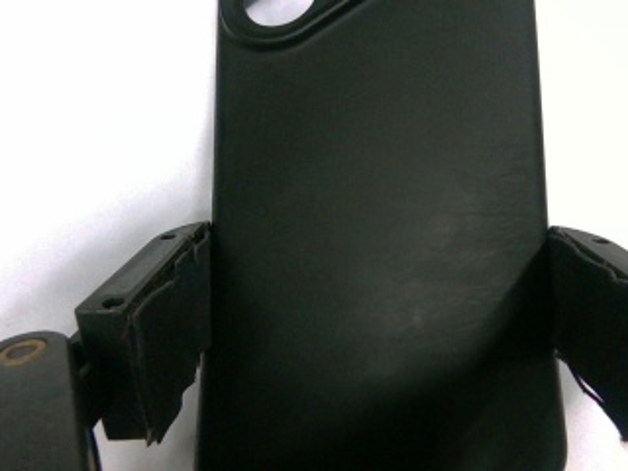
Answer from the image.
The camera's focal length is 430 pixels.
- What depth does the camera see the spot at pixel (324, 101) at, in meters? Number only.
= 0.088
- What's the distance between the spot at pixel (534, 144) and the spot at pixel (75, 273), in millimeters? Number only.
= 108
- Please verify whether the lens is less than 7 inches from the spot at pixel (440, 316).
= yes
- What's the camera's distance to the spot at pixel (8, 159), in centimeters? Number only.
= 11.2
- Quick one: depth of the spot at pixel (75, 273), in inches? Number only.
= 4.1
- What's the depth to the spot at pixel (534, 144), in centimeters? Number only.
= 8.4
